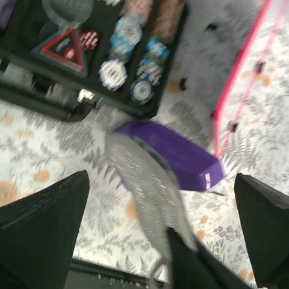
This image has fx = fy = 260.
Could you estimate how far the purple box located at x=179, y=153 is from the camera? 32.5 centimetres
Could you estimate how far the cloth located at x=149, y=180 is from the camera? 21.9 centimetres
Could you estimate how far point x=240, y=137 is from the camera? 59.7 centimetres
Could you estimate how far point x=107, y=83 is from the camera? 37.1 centimetres
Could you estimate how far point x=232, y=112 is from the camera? 57.3 centimetres
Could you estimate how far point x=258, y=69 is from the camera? 59.9 centimetres
